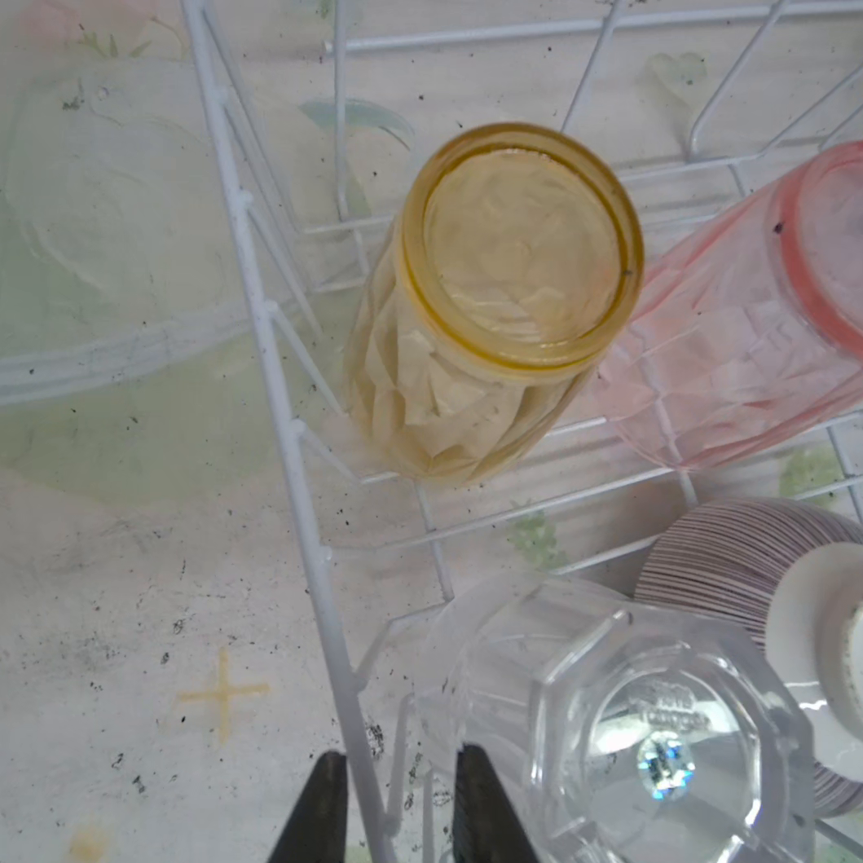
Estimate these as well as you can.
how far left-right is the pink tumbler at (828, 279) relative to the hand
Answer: Right 0.115 m.
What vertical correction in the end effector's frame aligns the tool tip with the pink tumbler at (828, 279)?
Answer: Up 0.065 m.
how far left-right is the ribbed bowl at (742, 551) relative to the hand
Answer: Right 0.118 m.
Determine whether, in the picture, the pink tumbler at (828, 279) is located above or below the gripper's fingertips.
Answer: Above.
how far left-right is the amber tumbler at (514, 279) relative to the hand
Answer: Right 0.029 m.
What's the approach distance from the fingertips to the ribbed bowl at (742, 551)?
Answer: 0.093 m.
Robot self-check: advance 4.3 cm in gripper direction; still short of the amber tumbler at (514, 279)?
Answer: Yes.
